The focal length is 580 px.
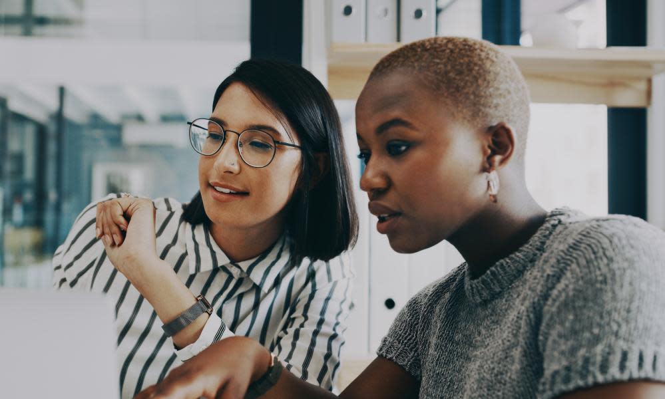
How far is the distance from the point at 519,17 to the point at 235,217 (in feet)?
5.01

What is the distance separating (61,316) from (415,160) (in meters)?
0.47

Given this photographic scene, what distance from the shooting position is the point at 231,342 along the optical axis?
2.58 ft

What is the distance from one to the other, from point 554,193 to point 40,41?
2.05 metres

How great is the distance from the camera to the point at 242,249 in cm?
131

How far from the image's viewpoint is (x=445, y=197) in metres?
0.74

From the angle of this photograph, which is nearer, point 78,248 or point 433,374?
point 433,374

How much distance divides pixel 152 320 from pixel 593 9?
200 cm

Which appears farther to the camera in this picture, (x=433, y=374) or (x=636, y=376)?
(x=433, y=374)

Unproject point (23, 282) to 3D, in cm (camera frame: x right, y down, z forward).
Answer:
(-150, 40, 279)

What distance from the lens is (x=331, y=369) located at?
1.21 metres

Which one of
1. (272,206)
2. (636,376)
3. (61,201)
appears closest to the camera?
(636,376)

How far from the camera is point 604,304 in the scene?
56 centimetres

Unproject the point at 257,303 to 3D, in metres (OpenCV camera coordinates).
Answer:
(-0.17, 0.23, 1.27)

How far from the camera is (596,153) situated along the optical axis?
222 centimetres

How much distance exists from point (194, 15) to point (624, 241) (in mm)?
2095

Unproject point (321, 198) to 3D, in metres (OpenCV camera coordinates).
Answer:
(-0.03, 0.00, 1.41)

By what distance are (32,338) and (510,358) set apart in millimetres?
512

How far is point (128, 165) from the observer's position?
9.49ft

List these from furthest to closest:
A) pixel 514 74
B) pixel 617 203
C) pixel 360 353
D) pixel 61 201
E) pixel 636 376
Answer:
1. pixel 61 201
2. pixel 617 203
3. pixel 360 353
4. pixel 514 74
5. pixel 636 376

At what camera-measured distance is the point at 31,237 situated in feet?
9.14

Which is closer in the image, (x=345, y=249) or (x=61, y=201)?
(x=345, y=249)

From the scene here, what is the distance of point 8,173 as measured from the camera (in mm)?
2732
